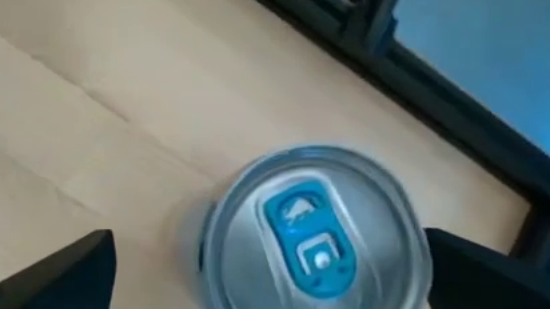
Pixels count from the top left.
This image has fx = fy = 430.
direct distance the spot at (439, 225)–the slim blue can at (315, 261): 185 mm
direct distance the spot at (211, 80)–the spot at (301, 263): 157 mm
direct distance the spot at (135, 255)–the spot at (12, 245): 57 mm
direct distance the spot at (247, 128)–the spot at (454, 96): 120 mm
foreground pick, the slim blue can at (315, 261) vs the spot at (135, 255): the slim blue can at (315, 261)
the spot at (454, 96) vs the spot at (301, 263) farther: the spot at (454, 96)
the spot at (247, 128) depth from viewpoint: 235 mm
